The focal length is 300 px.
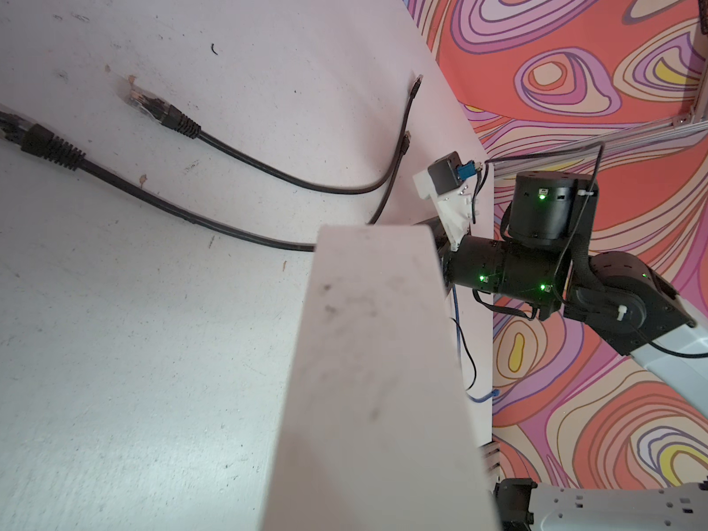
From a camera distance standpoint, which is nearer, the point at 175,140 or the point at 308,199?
the point at 175,140

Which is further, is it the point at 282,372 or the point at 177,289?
the point at 282,372

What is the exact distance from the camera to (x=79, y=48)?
0.19 m

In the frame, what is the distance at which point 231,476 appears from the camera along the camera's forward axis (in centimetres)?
24.2

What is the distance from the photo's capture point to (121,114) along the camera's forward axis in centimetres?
20.2

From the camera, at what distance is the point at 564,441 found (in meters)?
0.65

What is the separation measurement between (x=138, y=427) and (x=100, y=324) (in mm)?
66

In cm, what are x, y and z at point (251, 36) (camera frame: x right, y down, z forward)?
(-9.4, -19.8, 27.8)

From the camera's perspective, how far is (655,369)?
0.840ft

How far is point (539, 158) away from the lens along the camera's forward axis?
33.38 inches

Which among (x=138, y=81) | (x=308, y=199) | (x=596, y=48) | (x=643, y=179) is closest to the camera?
(x=138, y=81)

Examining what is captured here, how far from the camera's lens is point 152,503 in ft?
0.67

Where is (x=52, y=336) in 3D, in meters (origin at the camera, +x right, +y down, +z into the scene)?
(-0.165, 0.036, 0.174)

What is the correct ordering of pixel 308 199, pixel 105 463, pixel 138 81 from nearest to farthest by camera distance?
pixel 105 463
pixel 138 81
pixel 308 199

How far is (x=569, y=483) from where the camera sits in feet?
2.07

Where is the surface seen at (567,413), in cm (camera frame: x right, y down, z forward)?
(49.4, 32.1, 66.3)

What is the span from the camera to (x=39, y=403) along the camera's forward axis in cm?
16.9

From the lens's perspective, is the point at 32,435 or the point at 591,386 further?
the point at 591,386

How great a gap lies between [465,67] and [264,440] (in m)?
0.74

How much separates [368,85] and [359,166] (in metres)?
0.12

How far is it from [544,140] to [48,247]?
1.00 m

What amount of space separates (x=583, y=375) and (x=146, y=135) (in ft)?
2.86

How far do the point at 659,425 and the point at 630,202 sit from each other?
0.47 metres
